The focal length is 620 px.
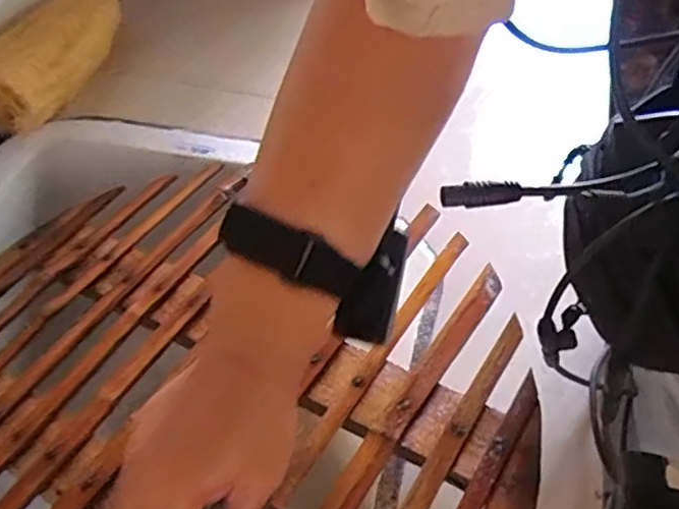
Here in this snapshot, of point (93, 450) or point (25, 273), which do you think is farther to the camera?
point (25, 273)

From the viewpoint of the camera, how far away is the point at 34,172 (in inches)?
23.58

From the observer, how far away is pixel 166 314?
46.7 centimetres

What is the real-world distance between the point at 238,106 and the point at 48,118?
180mm

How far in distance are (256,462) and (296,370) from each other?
0.160ft

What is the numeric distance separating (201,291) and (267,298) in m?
0.18

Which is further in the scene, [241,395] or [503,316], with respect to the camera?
[503,316]

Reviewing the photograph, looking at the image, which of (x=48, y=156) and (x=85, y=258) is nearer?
(x=85, y=258)

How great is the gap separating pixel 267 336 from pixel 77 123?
16.95 inches

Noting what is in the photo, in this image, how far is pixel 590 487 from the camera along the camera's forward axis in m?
0.38

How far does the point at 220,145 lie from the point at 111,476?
1.050 feet

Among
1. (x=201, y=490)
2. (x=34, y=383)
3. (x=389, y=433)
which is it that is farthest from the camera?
(x=34, y=383)

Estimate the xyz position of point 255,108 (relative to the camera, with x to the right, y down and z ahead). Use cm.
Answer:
(-8.6, -15.2, 66.6)

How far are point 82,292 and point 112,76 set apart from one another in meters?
0.30

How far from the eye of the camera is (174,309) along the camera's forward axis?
466 mm

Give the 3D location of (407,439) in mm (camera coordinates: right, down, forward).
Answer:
(41, 110, 359)

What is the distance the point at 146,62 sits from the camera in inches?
29.30

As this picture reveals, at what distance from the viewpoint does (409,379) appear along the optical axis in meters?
0.38

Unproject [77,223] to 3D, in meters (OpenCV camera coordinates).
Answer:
(-0.223, -0.026, 0.560)

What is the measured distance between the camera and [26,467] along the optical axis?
40.6 centimetres

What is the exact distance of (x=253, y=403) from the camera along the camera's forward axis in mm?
309

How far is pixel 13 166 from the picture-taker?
0.60 metres

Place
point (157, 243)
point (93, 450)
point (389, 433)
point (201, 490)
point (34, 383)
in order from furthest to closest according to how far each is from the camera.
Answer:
point (157, 243)
point (34, 383)
point (93, 450)
point (389, 433)
point (201, 490)
